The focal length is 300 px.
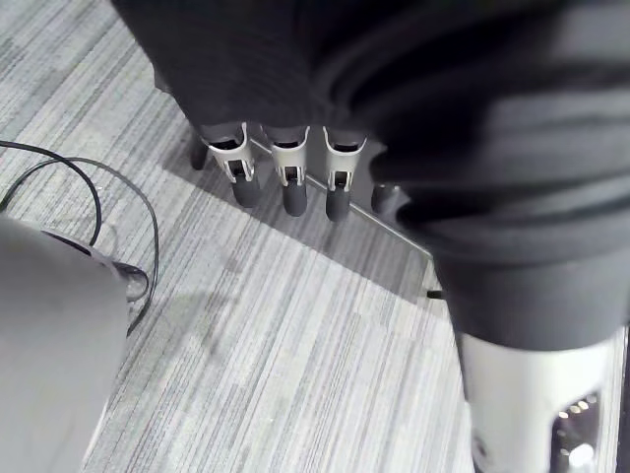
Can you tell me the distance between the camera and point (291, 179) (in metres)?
0.17

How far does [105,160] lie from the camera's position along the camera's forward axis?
0.52 meters

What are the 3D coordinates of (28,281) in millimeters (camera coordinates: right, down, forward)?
(-163, 19, 166)

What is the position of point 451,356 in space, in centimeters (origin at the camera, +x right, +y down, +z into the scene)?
(34.0, 28.8, 79.4)

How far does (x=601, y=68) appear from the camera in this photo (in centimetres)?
3.9

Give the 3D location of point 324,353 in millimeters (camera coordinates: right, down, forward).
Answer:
(3, 228, 644)

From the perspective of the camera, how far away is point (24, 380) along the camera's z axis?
15.2 cm

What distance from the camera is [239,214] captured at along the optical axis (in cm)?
60.6

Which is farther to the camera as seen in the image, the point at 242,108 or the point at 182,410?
the point at 182,410

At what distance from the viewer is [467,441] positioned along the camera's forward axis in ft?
2.55

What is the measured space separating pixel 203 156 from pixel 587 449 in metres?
0.60

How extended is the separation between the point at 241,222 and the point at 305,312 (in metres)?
0.23

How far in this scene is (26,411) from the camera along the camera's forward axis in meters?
0.15

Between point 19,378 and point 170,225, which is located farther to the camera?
point 170,225

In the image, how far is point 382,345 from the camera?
27.84 inches

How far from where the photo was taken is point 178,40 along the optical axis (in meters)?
0.06

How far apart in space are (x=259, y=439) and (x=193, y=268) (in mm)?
345

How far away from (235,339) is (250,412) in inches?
5.43

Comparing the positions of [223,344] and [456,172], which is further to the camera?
[223,344]

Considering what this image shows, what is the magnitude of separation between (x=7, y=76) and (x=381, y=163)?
718 millimetres

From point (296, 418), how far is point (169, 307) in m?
0.33

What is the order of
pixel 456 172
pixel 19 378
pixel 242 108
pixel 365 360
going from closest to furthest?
pixel 456 172 < pixel 242 108 < pixel 19 378 < pixel 365 360

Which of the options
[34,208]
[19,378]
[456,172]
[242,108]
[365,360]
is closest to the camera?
[456,172]
